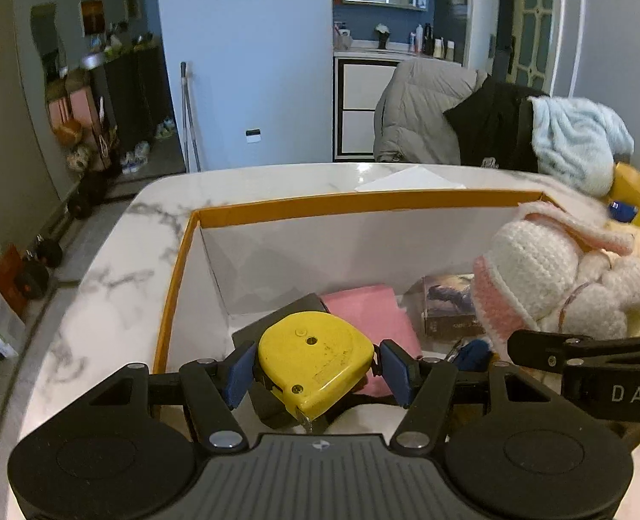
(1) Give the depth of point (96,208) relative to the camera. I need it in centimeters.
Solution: 187.3 centimeters
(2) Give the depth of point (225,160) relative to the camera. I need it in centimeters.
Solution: 182.7 centimeters
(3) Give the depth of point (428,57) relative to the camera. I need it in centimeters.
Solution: 169.3 centimeters
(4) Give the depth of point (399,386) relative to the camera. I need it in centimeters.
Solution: 10.8 centimeters
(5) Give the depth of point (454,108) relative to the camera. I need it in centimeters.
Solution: 73.4 centimeters
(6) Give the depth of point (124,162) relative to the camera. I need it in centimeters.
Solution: 228.0 centimeters
